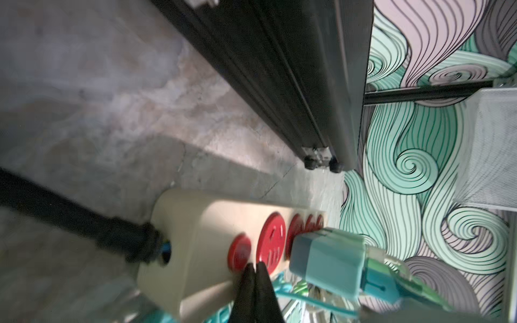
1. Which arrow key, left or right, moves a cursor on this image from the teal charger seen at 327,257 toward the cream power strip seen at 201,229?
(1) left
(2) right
(1)
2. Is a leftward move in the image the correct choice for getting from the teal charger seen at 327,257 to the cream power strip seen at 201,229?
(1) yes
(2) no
(1)
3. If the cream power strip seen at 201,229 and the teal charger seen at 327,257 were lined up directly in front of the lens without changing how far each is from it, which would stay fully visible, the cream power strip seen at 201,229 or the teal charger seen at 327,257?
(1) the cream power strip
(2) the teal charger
(1)
